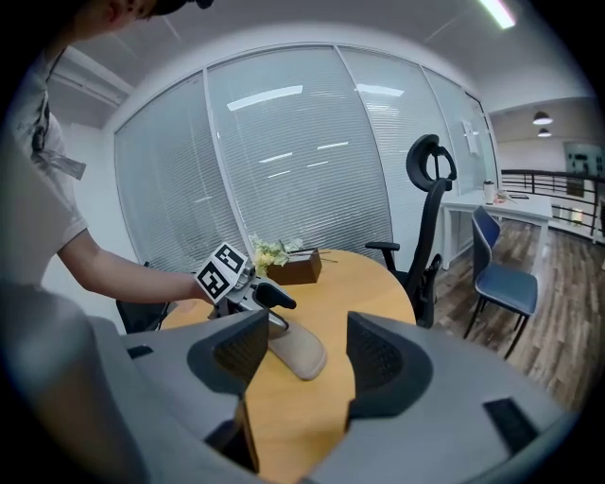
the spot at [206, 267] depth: 0.209 metres.
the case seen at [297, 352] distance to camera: 0.213 metres.
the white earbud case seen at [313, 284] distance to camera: No white earbud case in view.
